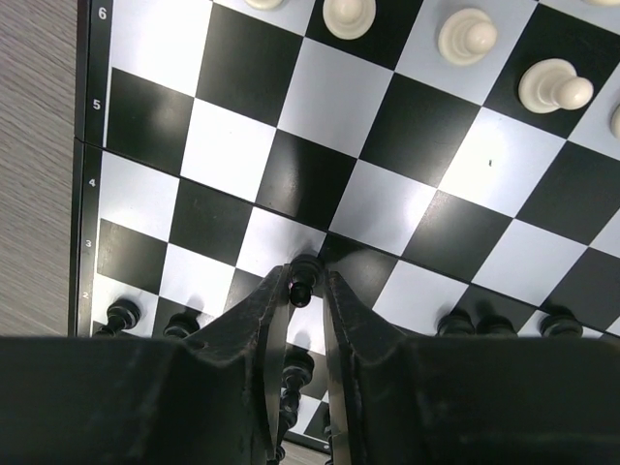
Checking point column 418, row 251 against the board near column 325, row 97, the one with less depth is the board near column 325, row 97.
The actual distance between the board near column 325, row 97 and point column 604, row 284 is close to 13.2 centimetres.
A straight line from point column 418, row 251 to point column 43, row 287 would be 20.2 centimetres long.
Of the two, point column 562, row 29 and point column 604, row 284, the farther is point column 604, row 284.
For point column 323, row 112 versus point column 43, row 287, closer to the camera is point column 323, row 112.
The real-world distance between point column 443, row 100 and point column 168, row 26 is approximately 9.5 centimetres.
